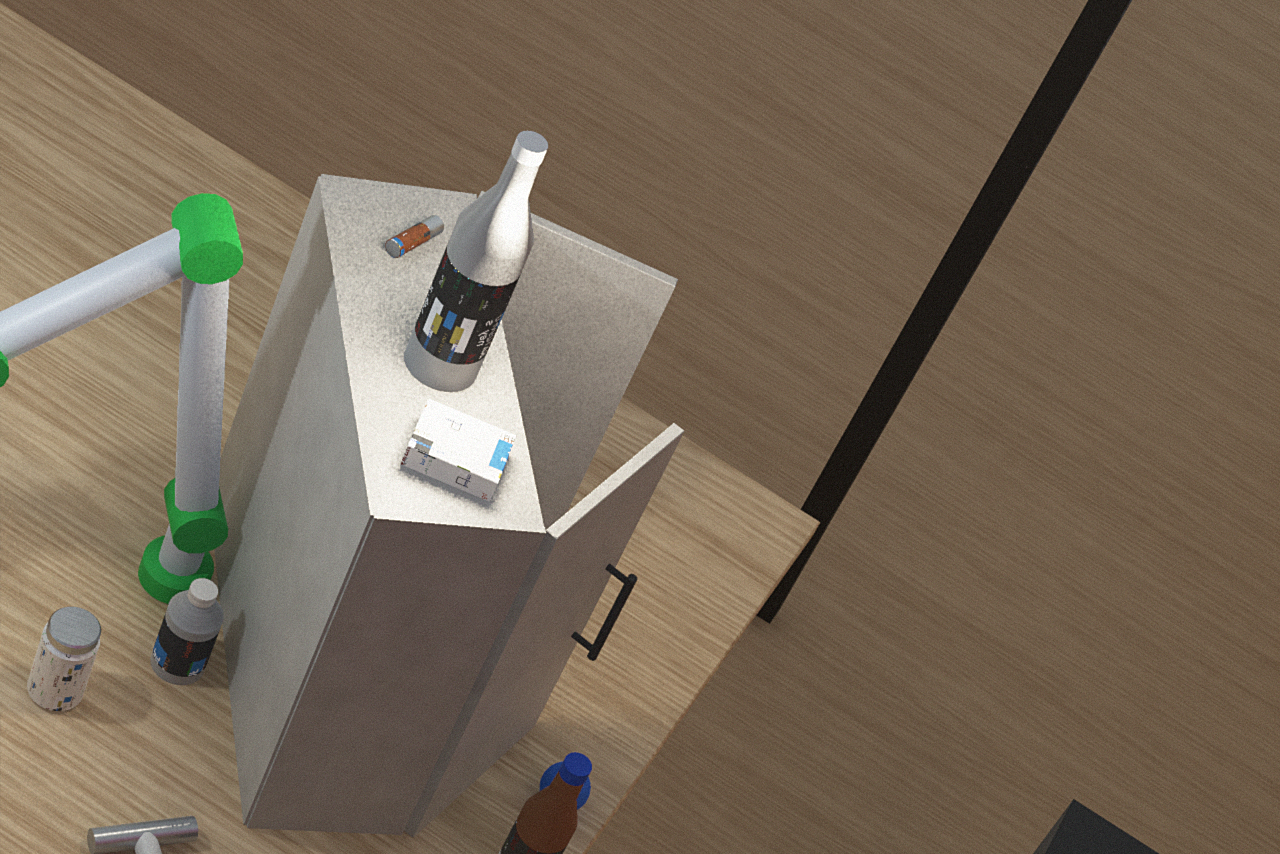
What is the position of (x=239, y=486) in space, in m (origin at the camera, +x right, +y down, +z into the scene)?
(-0.444, 0.066, 3.157)

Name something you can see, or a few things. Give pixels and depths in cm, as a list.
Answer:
- bottle (188, 634): 303.3 cm

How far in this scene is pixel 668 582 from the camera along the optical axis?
3.45m

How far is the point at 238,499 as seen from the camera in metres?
3.15

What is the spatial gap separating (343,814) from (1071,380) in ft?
9.12

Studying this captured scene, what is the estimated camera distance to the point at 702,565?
11.443ft

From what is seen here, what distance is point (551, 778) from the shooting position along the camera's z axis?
3.12 metres

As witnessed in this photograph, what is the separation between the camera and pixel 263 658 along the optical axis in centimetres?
298.3

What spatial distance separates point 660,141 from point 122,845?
289.5 cm

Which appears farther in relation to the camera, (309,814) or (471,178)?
(471,178)

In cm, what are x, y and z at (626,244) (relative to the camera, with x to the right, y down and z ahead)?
(-2.5, -34.1, 531.9)

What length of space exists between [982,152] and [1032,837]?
5.832ft

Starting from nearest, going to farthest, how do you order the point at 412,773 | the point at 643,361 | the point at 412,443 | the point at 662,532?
the point at 412,443 → the point at 412,773 → the point at 662,532 → the point at 643,361

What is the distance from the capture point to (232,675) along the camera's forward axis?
10.182 feet

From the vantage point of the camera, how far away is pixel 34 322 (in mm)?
2797

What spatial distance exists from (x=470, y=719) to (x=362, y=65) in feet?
8.91

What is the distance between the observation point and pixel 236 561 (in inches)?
123.48
